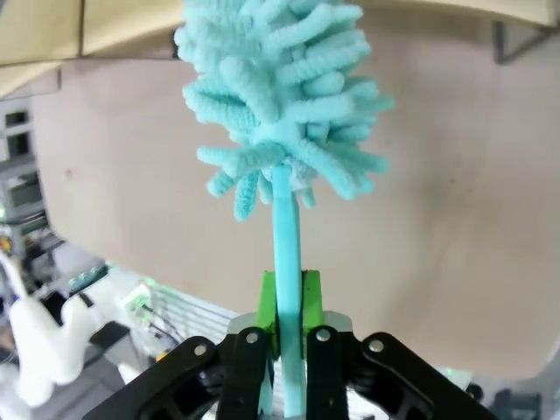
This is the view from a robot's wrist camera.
What's the depth of the duster handle @ (283, 220) in this frame (cm)?
11.5
What depth would a depth sensor at the camera report for the spot at pixel (14, 305) (cm)?
58.6
What's the depth to the spot at pixel (457, 243) (cm)?
31.7
What's the 3D distance the duster handle @ (283, 220) to the spot at pixel (97, 240) (cm)?
69.1
What is the depth value of the spot at pixel (97, 240) (cm)?
65.5
Figure out whether the spot at pixel (197, 380) or the spot at pixel (114, 188) is nearer the camera.
spot at pixel (197, 380)
From where the camera stands, is the spot at pixel (37, 197) or the spot at pixel (134, 136) closer?
spot at pixel (134, 136)
